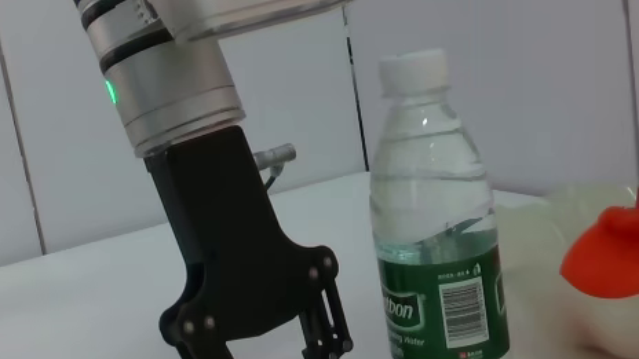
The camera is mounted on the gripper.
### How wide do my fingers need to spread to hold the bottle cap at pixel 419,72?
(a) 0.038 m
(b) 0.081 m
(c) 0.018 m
c

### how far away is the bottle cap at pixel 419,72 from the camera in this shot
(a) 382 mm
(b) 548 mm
a

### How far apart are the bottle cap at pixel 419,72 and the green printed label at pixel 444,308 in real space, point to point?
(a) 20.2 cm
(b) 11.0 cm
b

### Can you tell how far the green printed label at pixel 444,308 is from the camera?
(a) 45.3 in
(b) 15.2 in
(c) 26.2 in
b

